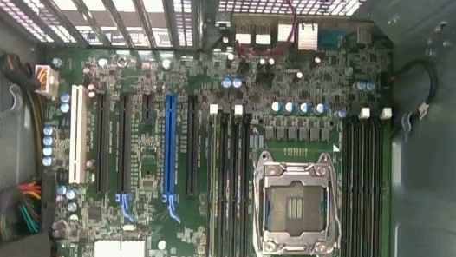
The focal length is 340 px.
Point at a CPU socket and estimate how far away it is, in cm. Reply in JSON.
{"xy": [295, 194], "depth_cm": 31.4}
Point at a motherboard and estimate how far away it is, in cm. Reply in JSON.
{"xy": [216, 168], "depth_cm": 31.5}
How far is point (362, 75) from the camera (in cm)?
32.2
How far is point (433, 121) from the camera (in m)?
0.268
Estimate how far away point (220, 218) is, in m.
0.313
